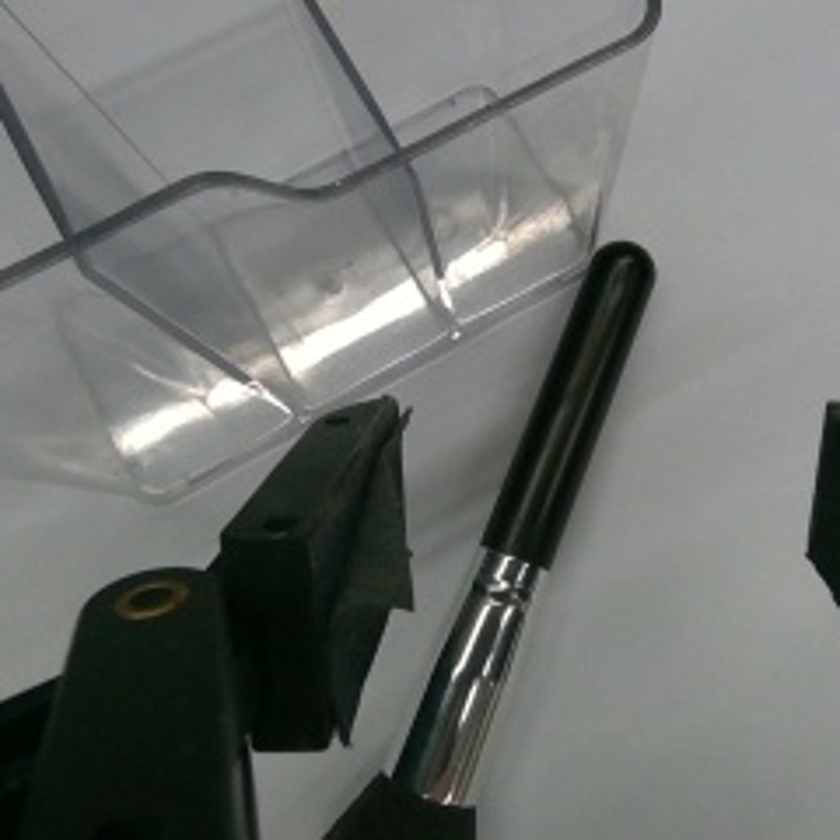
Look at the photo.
Q: To switch this shot from landscape to portrait, suppose you rotate it a quarter turn to the right, clockwise. Would the makeup brush located at [414, 806] then sit above or below the brush handle located at [544, 481]?
A: above
Q: If a scanner bar swept this photo starting at its right side, which would it pass over later, the makeup brush located at [414, 806] or the brush handle located at [544, 481]?
A: the makeup brush
